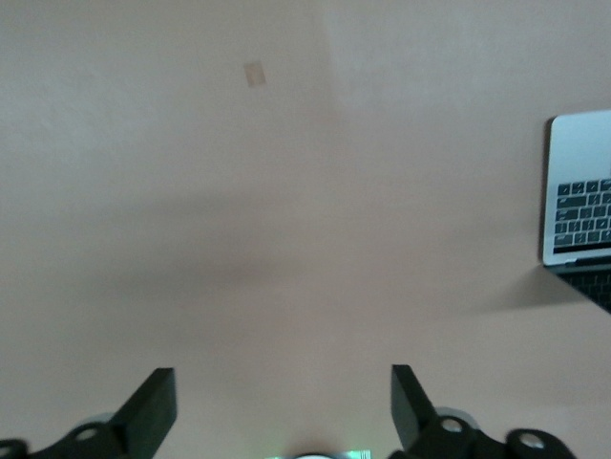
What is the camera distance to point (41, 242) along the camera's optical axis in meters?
0.548

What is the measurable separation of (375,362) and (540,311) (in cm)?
26.7

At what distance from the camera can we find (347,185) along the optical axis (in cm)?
51.4

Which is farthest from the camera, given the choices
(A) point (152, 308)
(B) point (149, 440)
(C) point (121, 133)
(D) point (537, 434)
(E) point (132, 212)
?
(A) point (152, 308)

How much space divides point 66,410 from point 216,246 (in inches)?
16.44

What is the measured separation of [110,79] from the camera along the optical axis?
0.479 m

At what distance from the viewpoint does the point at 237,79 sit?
477 millimetres

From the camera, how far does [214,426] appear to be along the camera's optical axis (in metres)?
0.642

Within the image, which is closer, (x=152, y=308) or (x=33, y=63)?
(x=33, y=63)

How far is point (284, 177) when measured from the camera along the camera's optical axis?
0.513 metres

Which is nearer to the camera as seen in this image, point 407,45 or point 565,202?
point 407,45

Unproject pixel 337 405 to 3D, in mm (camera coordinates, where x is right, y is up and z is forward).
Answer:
(49, -291, 624)

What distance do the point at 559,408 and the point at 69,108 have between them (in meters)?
0.886

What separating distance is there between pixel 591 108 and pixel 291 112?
39.1 centimetres

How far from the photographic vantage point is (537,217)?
523 millimetres

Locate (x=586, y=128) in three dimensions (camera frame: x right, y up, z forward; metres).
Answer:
(0.366, 0.138, 0.482)

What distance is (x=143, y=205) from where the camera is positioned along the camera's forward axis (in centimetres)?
52.8

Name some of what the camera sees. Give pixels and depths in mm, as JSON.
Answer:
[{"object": "laptop", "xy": [581, 192], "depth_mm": 506}]
